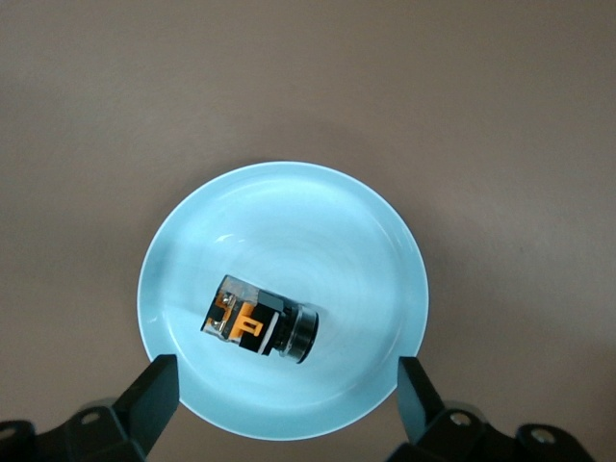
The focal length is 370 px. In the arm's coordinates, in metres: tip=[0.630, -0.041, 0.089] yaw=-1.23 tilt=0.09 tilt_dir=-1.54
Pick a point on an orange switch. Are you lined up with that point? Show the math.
Orange switch: at (259, 327)
Where the gripper would land: (285, 327)
Offset right in the image: about -0.015 m
Offset up in the image: about 0.000 m
Image right, in the arm's axes = (cos(yaw), sin(yaw)) = (cos(-1.23), sin(-1.23)) = (0.334, -0.942)
Image up, in the arm's axes = (-sin(yaw), cos(yaw)) = (0.942, 0.334)
Move = offset right * image right + offset up * image up = -0.015 * (0.334, -0.942) + 0.000 * (0.942, 0.334) = (-0.005, 0.014) m
Target = tip + move = (0.630, -0.041) + (-0.005, 0.014) = (0.625, -0.027) m
Distance to move = sqrt((-0.005)^2 + 0.014^2) = 0.015 m
Lined up (within 0.02 m)? 0.015 < 0.02, so yes
